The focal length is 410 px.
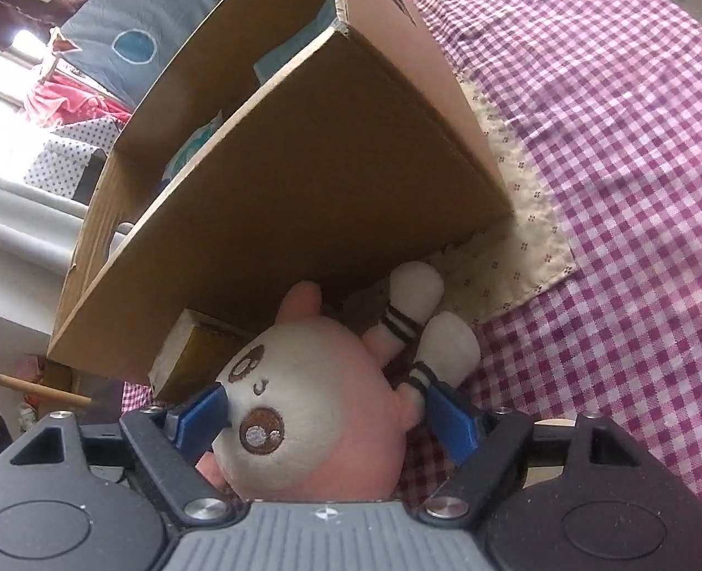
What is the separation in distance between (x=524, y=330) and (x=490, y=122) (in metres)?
0.115

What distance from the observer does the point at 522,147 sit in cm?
18.6

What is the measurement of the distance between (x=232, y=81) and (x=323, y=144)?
30.3 cm

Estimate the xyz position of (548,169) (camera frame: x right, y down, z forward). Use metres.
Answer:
(0.093, -0.054, 0.173)

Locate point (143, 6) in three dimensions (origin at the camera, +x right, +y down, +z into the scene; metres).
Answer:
(-0.852, -1.186, 1.290)

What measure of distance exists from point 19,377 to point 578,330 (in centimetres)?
165.6

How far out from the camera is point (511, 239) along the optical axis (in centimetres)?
17.6

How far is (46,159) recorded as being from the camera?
3.848ft

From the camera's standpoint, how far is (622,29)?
157 mm

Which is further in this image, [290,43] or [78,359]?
[290,43]

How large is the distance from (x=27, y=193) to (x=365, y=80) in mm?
1344

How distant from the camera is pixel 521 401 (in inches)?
5.91

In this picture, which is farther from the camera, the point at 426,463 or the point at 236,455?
the point at 426,463

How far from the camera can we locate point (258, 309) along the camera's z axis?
9.07 inches

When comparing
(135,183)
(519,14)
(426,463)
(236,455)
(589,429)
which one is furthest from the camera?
(135,183)

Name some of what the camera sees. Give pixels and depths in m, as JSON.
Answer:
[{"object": "cardboard box", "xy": [320, 179], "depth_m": 0.147}, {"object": "olive wrapper", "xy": [198, 350], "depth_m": 0.198}, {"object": "purple checked cloth", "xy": [633, 134], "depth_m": 0.145}]

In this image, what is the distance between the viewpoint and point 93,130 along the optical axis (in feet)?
4.425

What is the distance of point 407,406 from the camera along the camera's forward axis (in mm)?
124
